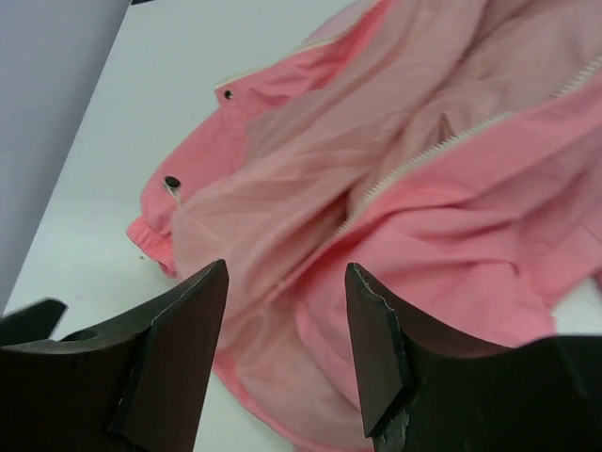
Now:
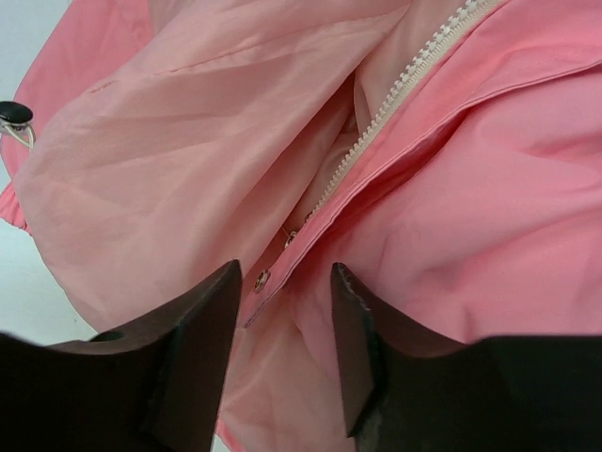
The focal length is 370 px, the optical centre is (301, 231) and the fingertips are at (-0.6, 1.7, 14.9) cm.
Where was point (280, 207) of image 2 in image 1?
[297, 254]
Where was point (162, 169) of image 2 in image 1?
[243, 221]
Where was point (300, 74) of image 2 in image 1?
[320, 187]
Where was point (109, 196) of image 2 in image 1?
[215, 230]
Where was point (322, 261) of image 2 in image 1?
[314, 281]
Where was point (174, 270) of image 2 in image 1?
[238, 272]
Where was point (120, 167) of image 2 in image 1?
[224, 217]
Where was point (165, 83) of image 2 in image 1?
[256, 183]
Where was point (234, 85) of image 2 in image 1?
[287, 188]
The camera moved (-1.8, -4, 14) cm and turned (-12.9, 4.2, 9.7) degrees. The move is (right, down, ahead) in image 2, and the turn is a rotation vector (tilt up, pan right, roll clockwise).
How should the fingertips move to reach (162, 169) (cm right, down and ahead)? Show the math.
Match in image 1: (243, 221)
Lens distortion: small
Without the rotation = (243, 221) rotated by (12.9, -4.2, -9.7) degrees = (205, 148)
Disparity in x = 205 - 162 = 43 px
Pixels from centre = 205 - 301 = -96 px
Depth = (focal length · move right - pixels from centre · move ahead) / disparity = (370 · (-1.8) - (-96) · 14) / 43 = (-666 - (-1344)) / 43 = 678 / 43 = 15.8 cm
Right of the camera = (x - centre x) · depth / focal length = (162 - 301) · 15.8 / 370 = -5.9 cm
Down from the camera = (y - centre y) · depth / focal length = (169 - 231) · 15.8 / 370 = -2.6 cm
Offset = (right, down, depth) - fingertips = (-5.9, -2.6, 15.8) - (-0.6, 1.7, 14.9) = (-5.3, -4.3, 0.9) cm
Between the fingers? no
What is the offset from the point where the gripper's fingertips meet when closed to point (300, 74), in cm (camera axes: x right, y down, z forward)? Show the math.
Match in image 1: (320, 187)
Lens distortion: small
Without the rotation = (320, 187) rotated by (12.9, -4.2, -9.7) degrees = (278, 99)
Disparity in y = 99 - 74 = 25 px
Pixels from centre = 99 - 231 = -132 px
Depth = (focal length · move down - pixels from centre · move ahead) / disparity = (370 · (-4) - (-132) · 14) / 25 = (-1480 - (-1848)) / 25 = 368 / 25 = 14.7 cm
Right of the camera = (x - centre x) · depth / focal length = (300 - 301) · 14.7 / 370 = 0.0 cm
Down from the camera = (y - centre y) · depth / focal length = (74 - 231) · 14.7 / 370 = -6.2 cm
Offset = (right, down, depth) - fingertips = (0.0, -6.2, 14.7) - (-0.6, 1.7, 14.9) = (0.6, -7.9, -0.2) cm
Between the fingers? no
